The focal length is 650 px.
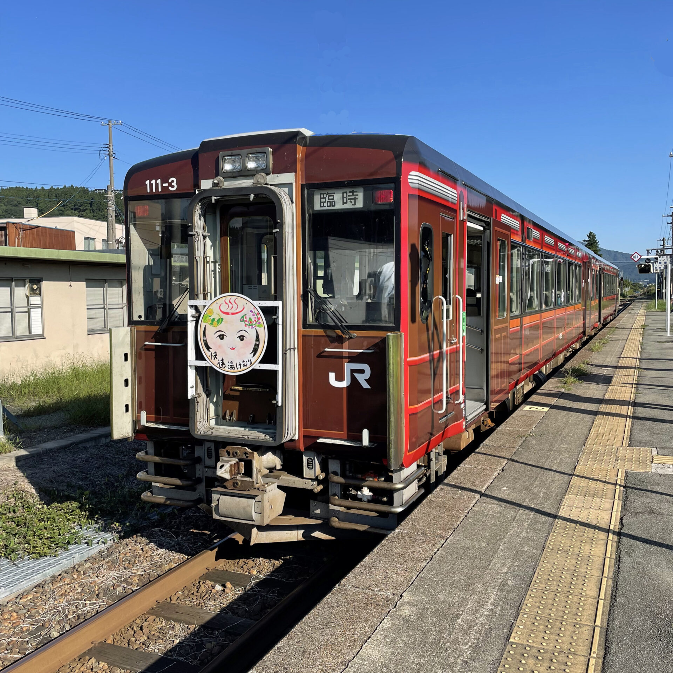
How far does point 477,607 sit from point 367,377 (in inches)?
67.5

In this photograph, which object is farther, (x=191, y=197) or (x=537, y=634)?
(x=191, y=197)

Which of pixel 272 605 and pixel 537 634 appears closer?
pixel 537 634

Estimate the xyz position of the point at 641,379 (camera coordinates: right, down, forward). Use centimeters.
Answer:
(597, 85, 1264)

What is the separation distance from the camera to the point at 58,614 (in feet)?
15.5

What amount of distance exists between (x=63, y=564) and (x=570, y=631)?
162 inches

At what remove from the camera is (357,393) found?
4.75 metres

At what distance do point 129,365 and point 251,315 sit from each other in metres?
1.43

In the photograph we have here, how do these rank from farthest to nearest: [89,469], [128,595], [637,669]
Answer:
1. [89,469]
2. [128,595]
3. [637,669]

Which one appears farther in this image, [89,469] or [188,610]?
[89,469]

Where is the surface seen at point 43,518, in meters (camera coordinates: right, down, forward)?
(-2.85, 1.77, 6.29)

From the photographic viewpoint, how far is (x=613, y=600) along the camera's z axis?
3.80 meters

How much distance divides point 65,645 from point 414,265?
11.4ft

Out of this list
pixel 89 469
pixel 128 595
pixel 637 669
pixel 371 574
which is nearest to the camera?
pixel 637 669

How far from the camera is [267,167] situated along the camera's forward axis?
15.8ft

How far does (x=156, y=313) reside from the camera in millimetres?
5488

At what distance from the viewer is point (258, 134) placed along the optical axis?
490 cm

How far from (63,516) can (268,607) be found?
2.64m

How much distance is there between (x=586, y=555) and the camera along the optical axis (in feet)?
14.4

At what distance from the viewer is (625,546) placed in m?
4.53

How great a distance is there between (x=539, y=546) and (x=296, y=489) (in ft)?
6.19

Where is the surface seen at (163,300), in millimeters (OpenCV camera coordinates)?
(-1459, -304, 5461)

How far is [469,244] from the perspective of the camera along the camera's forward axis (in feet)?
25.8
